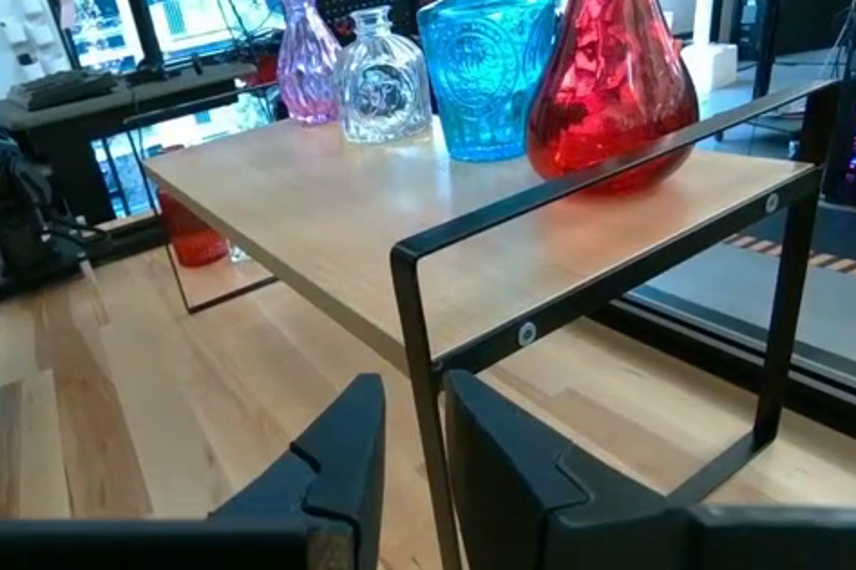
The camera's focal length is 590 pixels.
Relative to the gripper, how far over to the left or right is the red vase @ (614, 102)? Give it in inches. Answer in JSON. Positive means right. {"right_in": 3.5}
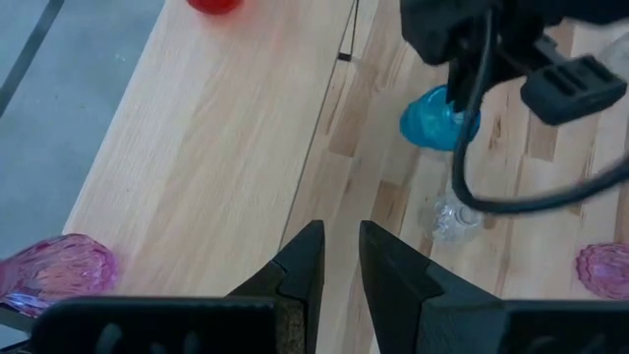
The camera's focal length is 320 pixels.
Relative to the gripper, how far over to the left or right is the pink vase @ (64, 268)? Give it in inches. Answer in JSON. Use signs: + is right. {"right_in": -7.7}
